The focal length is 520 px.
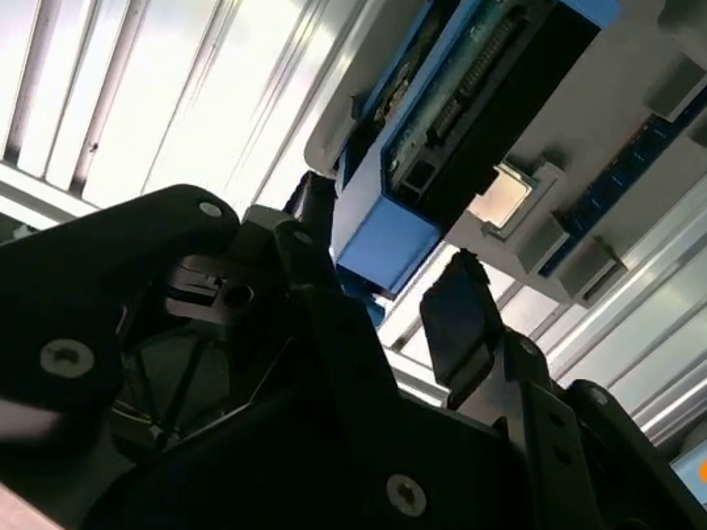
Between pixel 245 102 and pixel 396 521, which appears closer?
pixel 396 521

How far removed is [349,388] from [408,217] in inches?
3.34

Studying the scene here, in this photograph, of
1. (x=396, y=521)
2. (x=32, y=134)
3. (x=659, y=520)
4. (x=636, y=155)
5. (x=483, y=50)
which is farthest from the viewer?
(x=32, y=134)

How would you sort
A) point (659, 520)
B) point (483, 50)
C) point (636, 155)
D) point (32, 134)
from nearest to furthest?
point (659, 520), point (483, 50), point (636, 155), point (32, 134)

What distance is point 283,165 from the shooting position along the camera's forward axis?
314 mm

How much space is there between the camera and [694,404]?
1.334 ft

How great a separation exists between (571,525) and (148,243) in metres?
0.08

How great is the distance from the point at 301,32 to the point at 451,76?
154 mm

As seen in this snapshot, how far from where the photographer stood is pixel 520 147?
0.964 ft

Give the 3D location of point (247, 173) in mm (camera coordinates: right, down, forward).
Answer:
(-65, -55, 317)

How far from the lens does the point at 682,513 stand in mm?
90

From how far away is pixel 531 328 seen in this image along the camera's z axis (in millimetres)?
373

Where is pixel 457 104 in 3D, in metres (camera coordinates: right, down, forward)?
(0.028, -0.043, 0.141)

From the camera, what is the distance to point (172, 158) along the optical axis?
314 mm

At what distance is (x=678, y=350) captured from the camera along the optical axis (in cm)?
38.1

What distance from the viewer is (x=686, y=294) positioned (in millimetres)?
356

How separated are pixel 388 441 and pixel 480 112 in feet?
0.33

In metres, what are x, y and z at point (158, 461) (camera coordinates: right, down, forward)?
(-0.024, 0.024, 0.062)

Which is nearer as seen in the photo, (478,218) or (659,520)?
(659,520)

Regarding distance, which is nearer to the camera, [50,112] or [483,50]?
[483,50]

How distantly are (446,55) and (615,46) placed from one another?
0.15 m

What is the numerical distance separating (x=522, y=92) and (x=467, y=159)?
23mm

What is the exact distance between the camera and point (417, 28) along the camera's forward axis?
0.25 m
